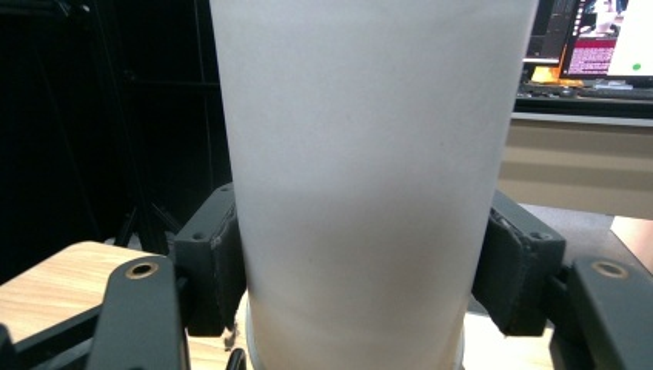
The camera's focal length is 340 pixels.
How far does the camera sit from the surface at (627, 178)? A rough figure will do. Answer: 124 cm
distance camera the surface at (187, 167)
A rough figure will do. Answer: 131 cm
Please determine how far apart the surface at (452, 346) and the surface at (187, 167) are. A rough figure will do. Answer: 136 cm
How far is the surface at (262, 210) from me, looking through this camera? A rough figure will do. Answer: 6 cm
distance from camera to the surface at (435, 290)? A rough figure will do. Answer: 7 cm
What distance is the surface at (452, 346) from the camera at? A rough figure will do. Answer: 8 cm
